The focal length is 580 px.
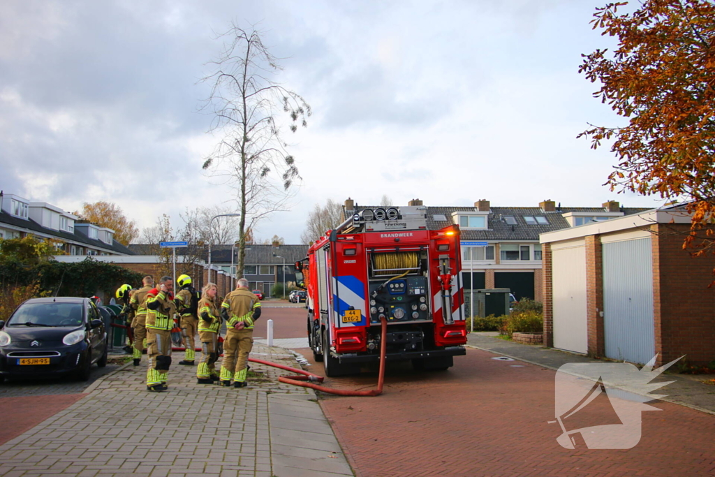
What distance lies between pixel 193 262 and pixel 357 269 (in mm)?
24136

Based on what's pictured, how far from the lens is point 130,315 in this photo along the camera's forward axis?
13.0 meters

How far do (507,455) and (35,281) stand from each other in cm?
2340

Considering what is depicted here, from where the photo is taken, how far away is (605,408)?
822 cm

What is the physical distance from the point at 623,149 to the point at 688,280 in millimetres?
4592

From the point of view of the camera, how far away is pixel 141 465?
521 centimetres

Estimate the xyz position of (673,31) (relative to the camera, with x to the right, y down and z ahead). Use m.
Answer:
(4.30, -2.81, 7.85)

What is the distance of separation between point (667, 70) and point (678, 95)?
366 mm

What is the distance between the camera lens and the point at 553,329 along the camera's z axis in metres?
15.7

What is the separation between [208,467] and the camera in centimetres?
523

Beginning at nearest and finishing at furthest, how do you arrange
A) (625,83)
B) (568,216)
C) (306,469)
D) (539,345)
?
(306,469), (625,83), (539,345), (568,216)

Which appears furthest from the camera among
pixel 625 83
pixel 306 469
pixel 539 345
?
pixel 539 345

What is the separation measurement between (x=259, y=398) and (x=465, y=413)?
3.06 meters

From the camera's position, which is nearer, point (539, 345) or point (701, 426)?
point (701, 426)

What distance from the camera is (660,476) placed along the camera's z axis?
17.2 ft

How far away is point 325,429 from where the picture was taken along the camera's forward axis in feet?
24.3

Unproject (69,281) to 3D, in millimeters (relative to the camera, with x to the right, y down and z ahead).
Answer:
(-13378, 1978, 26812)

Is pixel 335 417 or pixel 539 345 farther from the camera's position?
pixel 539 345

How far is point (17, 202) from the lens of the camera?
134 ft

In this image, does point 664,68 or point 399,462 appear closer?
point 399,462

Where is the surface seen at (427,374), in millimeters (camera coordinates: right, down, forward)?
(1431, 2777, 11773)

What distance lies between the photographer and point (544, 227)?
169 ft

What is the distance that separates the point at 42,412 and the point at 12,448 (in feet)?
7.12
